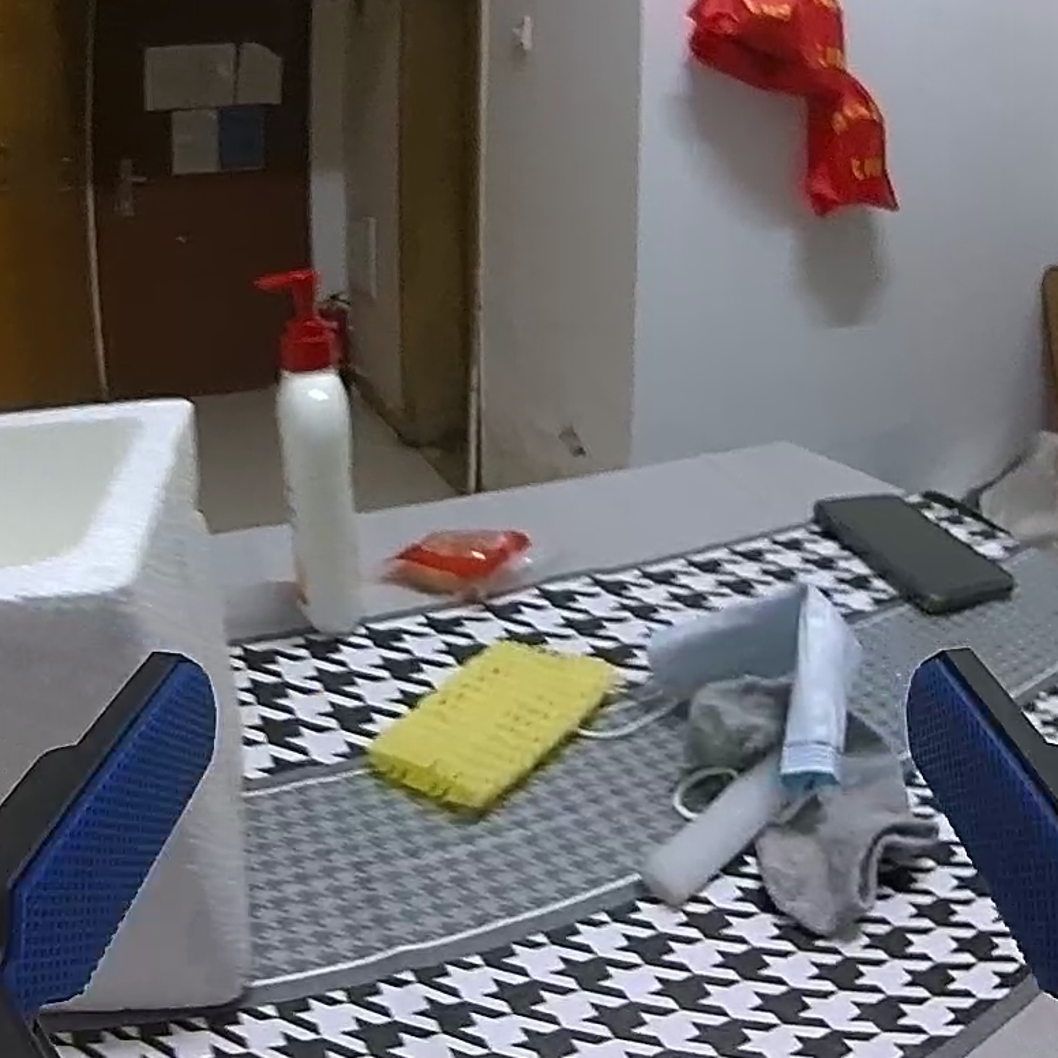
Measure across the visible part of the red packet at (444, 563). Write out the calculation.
Real size ≈ 8.2 cm
Edge pixels: (389, 563), (521, 563)
Size in pixels = 521 - 389 = 132 px
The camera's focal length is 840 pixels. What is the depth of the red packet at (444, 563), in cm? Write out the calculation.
Depth = focal length * real size / size in pixels = 840 * 8.2 / 132 = 52.2 cm
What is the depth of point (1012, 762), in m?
0.079
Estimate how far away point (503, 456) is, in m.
2.240
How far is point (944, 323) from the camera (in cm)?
190.7
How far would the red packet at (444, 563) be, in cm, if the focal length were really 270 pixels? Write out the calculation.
Depth = focal length * real size / size in pixels = 270 * 8.2 / 132 = 16.8 cm
